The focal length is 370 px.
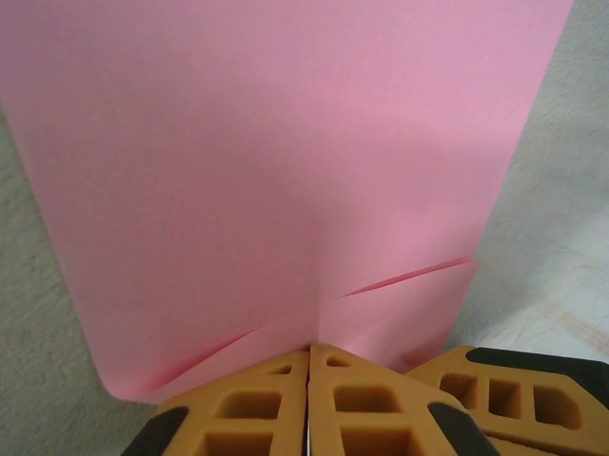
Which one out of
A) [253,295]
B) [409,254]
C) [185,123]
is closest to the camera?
[185,123]

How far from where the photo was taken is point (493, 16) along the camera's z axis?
0.07 meters

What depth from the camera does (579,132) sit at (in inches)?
4.65

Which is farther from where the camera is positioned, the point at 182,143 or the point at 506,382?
the point at 506,382

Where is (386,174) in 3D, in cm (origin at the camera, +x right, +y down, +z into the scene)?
(1.8, -1.1, 7.7)

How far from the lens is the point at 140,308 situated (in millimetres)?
60

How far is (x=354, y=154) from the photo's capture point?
2.76 inches

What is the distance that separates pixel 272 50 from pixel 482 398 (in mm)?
104

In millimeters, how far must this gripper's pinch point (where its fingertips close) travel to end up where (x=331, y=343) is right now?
8

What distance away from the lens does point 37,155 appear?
43mm

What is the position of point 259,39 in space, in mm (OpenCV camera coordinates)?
(-6, -26, 51)

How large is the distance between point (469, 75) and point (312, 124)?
0.04 metres

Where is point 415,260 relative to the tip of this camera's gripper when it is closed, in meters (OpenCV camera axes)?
(0.030, -0.025, 0.005)

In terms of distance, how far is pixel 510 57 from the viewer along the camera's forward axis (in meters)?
0.08

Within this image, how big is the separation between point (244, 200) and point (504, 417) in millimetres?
91

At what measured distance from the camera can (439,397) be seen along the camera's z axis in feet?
0.21

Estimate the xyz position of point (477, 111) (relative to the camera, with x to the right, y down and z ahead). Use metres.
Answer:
(0.040, -0.026, 0.084)

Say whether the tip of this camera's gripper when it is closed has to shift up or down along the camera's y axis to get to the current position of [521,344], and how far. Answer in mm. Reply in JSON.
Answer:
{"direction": "down", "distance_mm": 29}

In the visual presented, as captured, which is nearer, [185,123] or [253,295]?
[185,123]

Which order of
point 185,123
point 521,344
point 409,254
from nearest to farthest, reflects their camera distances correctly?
point 185,123
point 409,254
point 521,344

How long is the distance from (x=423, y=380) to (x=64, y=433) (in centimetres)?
9.2

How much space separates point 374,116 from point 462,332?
10.7 cm

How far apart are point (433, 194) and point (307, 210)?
0.120 feet

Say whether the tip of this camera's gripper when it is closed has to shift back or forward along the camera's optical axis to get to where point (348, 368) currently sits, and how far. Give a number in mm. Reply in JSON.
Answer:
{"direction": "back", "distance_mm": 17}

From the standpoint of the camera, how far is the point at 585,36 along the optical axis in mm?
95

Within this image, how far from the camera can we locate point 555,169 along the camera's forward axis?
121mm

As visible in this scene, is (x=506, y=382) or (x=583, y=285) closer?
(x=506, y=382)
